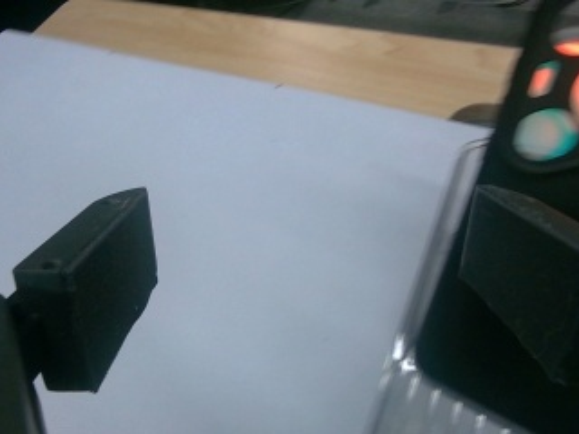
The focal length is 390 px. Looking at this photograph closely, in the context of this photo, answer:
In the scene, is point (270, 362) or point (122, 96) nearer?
point (270, 362)

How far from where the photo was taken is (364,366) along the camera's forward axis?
0.643ft

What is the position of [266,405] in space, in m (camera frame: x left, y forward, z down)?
(0.011, 0.197, 0.095)

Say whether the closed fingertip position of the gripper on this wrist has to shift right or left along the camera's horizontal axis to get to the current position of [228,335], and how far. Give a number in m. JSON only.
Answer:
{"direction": "left", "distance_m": 0.041}

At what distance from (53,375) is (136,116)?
303 millimetres

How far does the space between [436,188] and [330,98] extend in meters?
0.11

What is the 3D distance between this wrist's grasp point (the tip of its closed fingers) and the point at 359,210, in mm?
134

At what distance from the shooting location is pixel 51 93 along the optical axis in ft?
1.26

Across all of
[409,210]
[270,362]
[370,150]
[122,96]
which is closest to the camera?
[270,362]

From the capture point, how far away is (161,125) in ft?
1.06

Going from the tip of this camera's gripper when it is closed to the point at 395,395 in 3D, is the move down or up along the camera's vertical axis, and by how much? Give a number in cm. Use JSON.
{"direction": "down", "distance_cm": 7.8}

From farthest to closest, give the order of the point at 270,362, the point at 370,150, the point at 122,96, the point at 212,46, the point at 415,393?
the point at 212,46
the point at 122,96
the point at 370,150
the point at 270,362
the point at 415,393

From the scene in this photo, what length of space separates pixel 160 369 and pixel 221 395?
4.1cm

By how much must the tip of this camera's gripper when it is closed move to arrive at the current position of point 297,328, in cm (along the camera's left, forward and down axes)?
(0.2, 10.1, 5.4)

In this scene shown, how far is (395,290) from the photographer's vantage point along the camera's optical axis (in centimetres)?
21.2

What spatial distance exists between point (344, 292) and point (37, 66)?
417mm

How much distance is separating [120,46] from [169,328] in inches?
13.77

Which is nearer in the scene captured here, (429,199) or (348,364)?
(348,364)

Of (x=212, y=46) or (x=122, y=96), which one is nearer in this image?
(x=122, y=96)

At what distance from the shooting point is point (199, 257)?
9.88 inches

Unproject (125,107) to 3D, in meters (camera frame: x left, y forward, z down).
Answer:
(0.146, 0.346, -0.098)

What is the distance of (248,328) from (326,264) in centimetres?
5.7

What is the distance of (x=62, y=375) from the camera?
0.231 feet

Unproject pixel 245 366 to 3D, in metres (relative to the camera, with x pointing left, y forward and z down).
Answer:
(0.024, 0.210, 0.080)

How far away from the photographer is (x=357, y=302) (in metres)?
0.21

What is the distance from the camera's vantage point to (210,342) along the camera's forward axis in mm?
221

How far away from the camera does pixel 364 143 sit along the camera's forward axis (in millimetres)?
265
